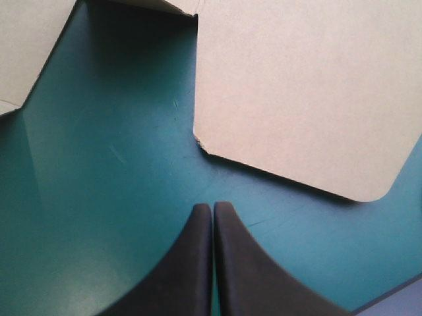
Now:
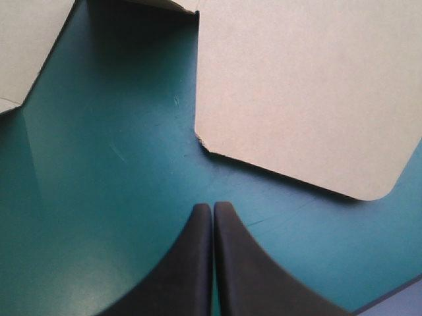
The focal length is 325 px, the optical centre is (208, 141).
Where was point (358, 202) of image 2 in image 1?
[355, 203]
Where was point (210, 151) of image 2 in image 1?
[208, 152]
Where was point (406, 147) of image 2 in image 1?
[403, 149]
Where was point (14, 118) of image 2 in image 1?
[14, 119]
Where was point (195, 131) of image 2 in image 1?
[194, 133]
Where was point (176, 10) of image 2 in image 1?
[175, 13]
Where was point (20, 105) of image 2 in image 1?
[20, 107]
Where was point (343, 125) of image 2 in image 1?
[340, 127]
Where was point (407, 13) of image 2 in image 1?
[403, 16]
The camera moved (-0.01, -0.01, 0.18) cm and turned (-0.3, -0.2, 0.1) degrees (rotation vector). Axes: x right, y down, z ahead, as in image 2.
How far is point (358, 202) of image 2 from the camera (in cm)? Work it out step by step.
Match in image 1: (355, 203)
Lens distortion: small
With the camera's turn undone = (355, 203) rotated by (0.3, 0.2, -0.1) degrees = (356, 201)
Parallax in x = 356 − 358 = -2 px, too small to triangulate
Depth by eye ≈ 20.7 cm
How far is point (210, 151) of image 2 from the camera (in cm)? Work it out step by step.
Match in image 1: (208, 152)
Lens distortion: small
With the camera's turn undone = (208, 152) rotated by (0.3, 0.2, -0.1) degrees = (209, 150)
Parallax in x = 209 − 210 = -1 px, too small to triangulate
Depth by eye ≈ 21.7 cm
